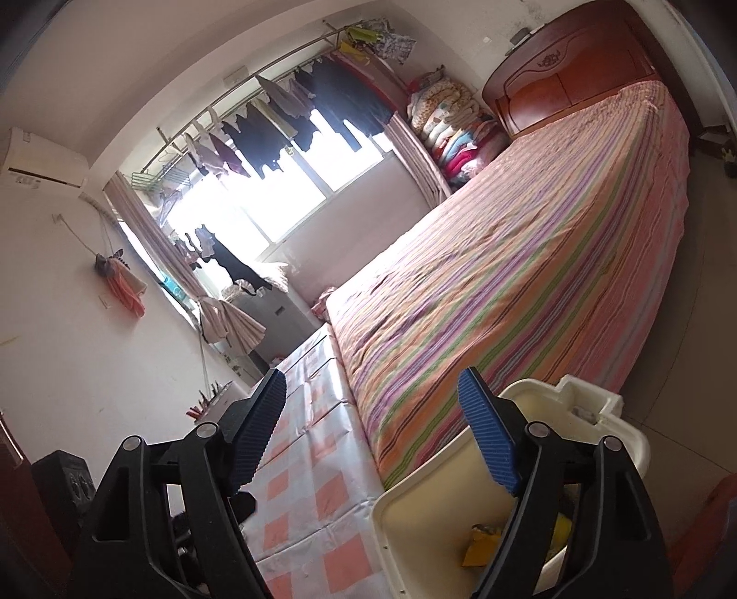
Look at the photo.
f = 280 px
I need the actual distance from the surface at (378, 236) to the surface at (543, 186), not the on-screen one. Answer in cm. About 228.1 centimeters
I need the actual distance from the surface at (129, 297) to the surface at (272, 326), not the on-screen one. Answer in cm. About 126.3 centimeters
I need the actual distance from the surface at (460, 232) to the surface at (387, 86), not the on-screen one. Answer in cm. About 274.7 centimeters
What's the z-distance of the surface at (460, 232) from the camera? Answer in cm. About 83.2 centimeters
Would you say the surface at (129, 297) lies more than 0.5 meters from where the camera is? Yep
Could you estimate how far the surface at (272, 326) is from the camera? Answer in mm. About 2219 millimeters
